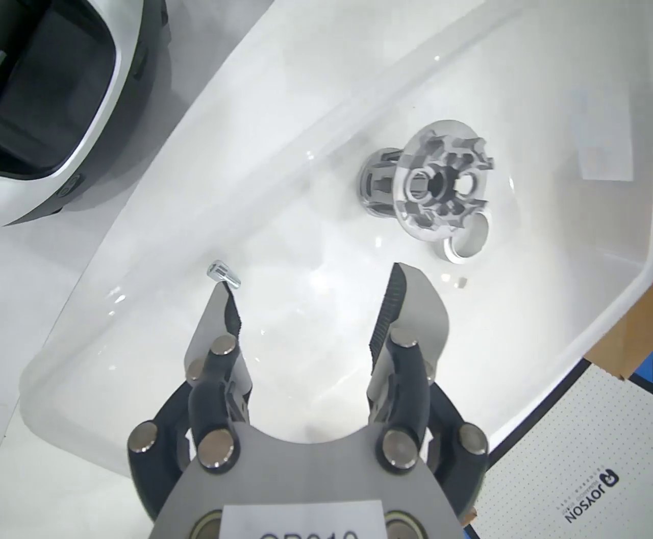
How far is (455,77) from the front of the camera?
0.161m

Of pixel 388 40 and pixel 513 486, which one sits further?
pixel 513 486

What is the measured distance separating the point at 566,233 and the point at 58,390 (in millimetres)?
480

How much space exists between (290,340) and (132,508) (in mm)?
246

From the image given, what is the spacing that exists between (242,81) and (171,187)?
0.069 metres

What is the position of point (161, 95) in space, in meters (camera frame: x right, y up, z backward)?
(-0.325, 0.349, -0.486)

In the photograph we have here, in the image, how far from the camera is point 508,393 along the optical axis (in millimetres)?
342

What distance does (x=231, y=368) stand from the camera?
3.10 inches

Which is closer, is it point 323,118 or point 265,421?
point 323,118

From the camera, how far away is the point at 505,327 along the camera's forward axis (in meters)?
0.283

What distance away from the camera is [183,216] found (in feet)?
0.468

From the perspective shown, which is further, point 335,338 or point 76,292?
point 335,338

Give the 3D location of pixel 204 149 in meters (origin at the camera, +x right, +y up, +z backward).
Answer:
(-0.064, 0.064, -0.135)

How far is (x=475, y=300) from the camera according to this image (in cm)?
24.8

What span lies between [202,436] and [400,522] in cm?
4.8

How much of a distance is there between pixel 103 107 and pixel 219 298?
0.399 meters

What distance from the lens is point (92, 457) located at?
0.181m

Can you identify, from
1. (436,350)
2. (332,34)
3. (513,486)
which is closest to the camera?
(436,350)

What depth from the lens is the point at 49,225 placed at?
1.621 ft

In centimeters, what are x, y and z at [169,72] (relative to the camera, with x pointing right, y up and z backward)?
(-30.5, 39.2, -47.6)

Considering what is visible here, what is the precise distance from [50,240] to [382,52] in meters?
0.719

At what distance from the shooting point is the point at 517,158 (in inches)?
7.89

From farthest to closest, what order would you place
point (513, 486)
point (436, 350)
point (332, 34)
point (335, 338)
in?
point (513, 486)
point (335, 338)
point (332, 34)
point (436, 350)
